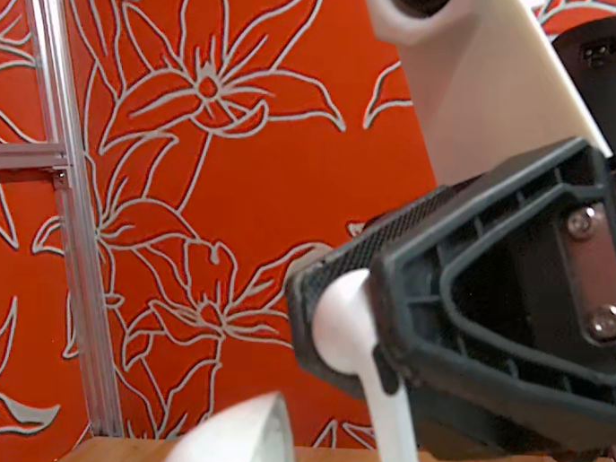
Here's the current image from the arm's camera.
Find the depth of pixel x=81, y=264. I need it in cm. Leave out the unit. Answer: 93.8
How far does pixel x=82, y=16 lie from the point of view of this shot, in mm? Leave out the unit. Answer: 908
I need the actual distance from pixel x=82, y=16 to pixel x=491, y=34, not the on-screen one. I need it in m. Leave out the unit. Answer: 0.865
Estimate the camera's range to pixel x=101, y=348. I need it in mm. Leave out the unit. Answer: 954
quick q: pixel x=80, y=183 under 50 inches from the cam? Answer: Yep.
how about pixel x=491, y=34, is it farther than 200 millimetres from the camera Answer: Nope.
